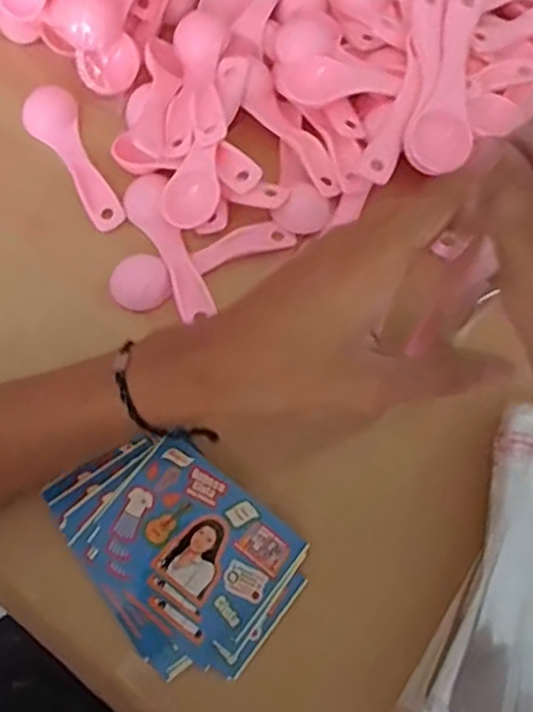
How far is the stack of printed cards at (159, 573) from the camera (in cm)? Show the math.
Edges: (49, 485), (240, 674)
Actual span across the line of sight ~ 13.5 cm
Span in the image = sqrt((240 - 49)**2 + (674 - 485)**2) = 269 px
Focal length ~ 670 px
Depth = focal length * actual span / span in the image = 670 * 13.5 / 269 = 33.6 cm
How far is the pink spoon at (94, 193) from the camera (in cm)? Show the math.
Edges: (33, 90), (125, 220)
Actual span across the line of sight ~ 10.0 cm
Span in the image = sqrt((125 - 33)**2 + (220 - 90)**2) = 159 px
Depth = focal length * actual span / span in the image = 670 * 10.0 / 159 = 42.1 cm
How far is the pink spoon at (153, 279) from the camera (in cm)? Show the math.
Edges: (109, 292), (296, 242)
Actual span across the line of sight ~ 11.3 cm
Span in the image = sqrt((296 - 109)**2 + (292 - 242)**2) = 194 px
Depth = focal length * actual span / span in the image = 670 * 11.3 / 194 = 39.0 cm
